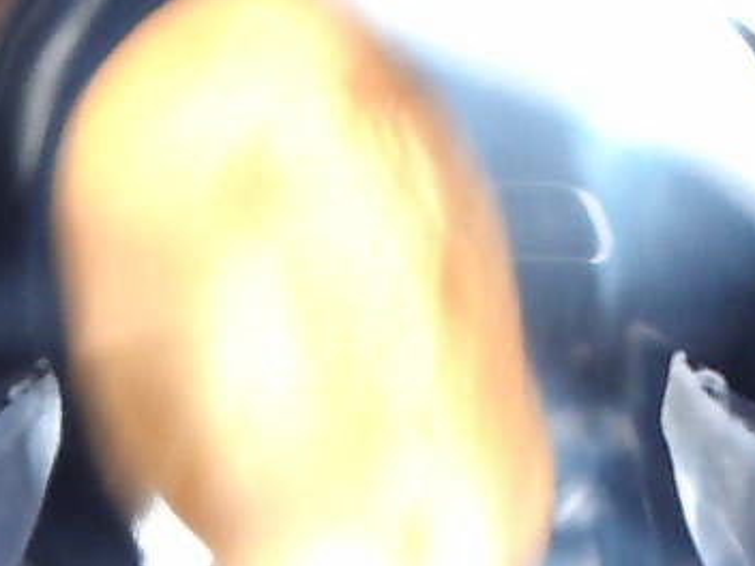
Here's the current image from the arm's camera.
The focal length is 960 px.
Determine if the blurred oval orange-brown potato near (288,314) is positioned left of the end effector. Answer in JSON.
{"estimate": true}
Guess how far the blurred oval orange-brown potato near (288,314) is from the lens. I need it in mm. Answer in JSON.
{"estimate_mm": 119}
